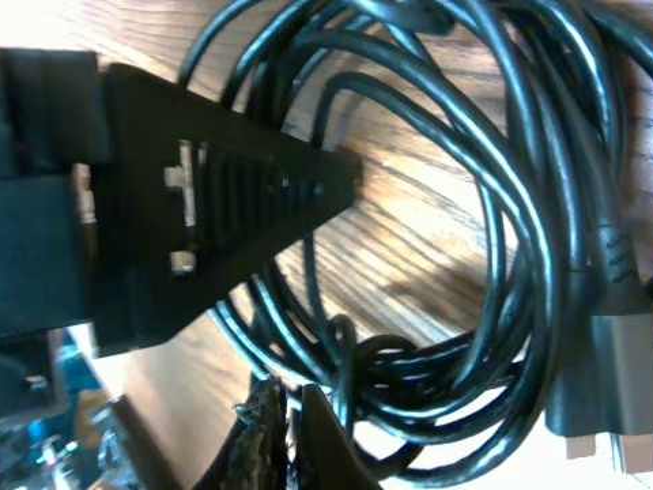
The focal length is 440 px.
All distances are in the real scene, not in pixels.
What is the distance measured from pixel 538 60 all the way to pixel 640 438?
7.4 cm

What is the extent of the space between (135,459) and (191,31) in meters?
0.39

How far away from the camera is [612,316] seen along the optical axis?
8.2 centimetres

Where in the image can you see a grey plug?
(619, 366)

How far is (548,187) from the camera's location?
8.7 centimetres

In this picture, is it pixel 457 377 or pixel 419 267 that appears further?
pixel 419 267

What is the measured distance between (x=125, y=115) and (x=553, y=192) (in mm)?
86

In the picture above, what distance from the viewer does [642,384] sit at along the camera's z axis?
0.267 ft

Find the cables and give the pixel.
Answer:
(464, 388)

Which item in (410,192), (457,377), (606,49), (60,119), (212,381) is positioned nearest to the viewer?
(60,119)

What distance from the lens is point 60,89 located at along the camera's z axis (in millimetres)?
70

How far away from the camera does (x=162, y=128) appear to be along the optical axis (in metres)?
0.10

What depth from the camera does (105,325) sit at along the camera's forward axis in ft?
0.32

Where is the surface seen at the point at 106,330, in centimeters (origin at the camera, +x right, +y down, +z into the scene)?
(-5.1, 2.0, 9.8)

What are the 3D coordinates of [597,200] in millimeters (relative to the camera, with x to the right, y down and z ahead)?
(50, -8, 84)

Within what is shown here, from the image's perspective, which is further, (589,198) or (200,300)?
(200,300)

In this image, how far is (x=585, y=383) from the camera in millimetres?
90

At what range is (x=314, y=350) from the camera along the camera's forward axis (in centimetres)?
14.6

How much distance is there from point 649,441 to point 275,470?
0.07 metres
